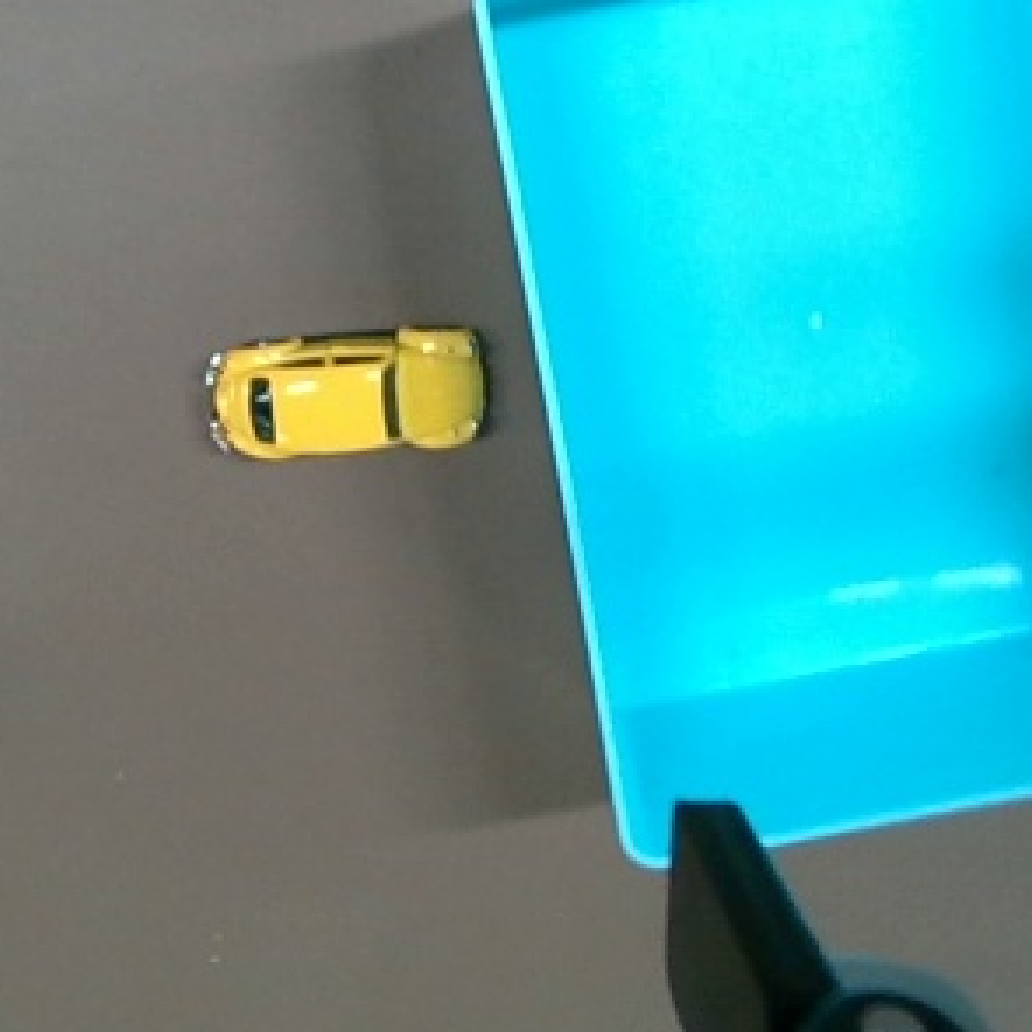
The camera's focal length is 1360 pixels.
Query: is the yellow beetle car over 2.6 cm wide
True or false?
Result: True.
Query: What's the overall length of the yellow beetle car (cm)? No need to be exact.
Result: 11 cm.
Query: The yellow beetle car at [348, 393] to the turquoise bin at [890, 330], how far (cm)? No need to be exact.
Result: 23 cm.
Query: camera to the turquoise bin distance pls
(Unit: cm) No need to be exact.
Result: 56 cm.
